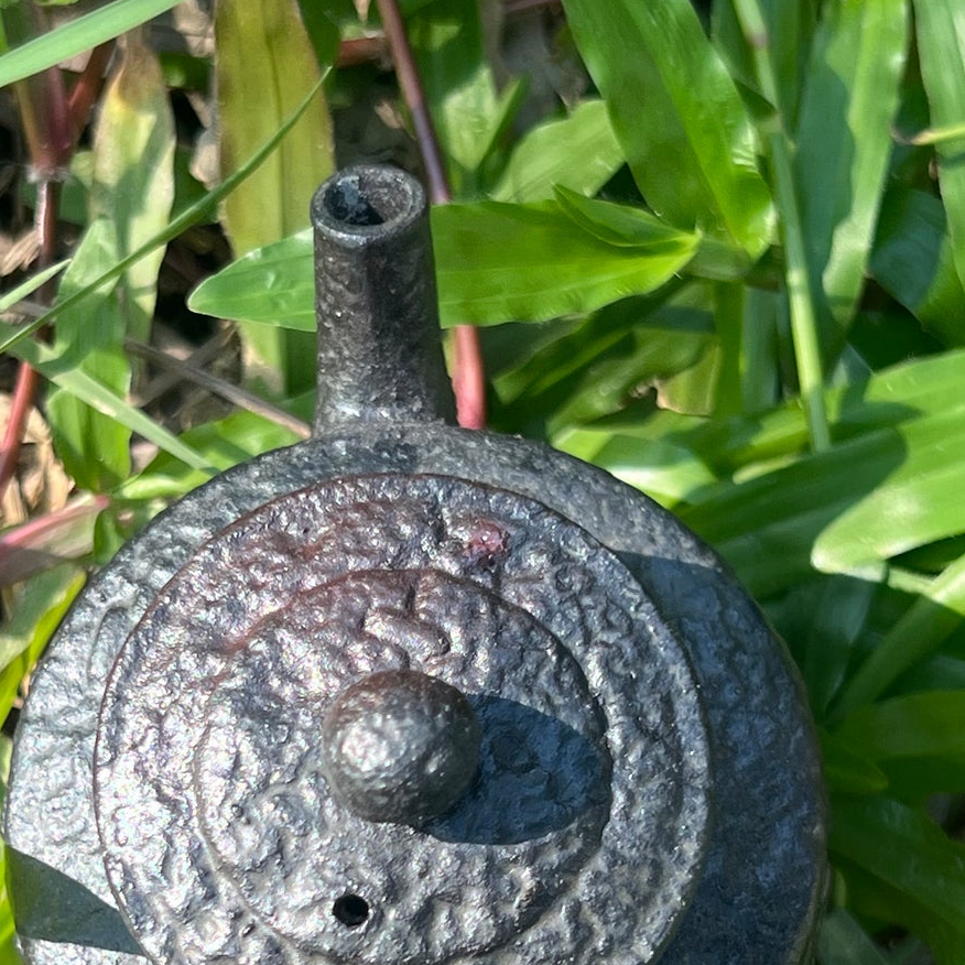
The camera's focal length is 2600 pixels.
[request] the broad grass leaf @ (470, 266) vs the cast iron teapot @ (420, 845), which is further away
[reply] Of the two, the broad grass leaf @ (470, 266) and the cast iron teapot @ (420, 845), the farther is the broad grass leaf.
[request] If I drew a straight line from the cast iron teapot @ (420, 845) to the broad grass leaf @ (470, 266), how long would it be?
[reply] The straight-line distance between the cast iron teapot @ (420, 845) and the broad grass leaf @ (470, 266) is 99 mm.
